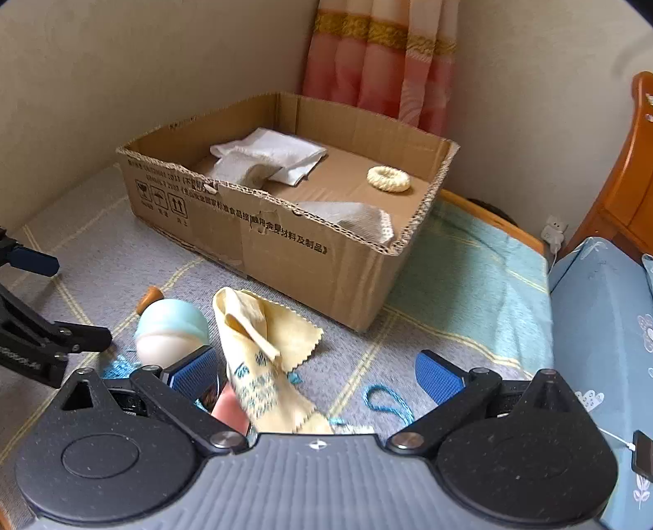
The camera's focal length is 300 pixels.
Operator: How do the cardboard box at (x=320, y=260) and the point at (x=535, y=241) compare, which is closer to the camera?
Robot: the cardboard box at (x=320, y=260)
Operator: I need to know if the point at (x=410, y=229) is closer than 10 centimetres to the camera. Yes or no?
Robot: no
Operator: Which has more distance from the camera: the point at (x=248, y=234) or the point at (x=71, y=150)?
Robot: the point at (x=71, y=150)
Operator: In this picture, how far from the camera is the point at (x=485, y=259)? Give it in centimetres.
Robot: 28.8 centimetres
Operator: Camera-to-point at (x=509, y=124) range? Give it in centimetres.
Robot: 82.4 centimetres
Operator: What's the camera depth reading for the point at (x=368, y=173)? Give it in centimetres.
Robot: 32.8 centimetres
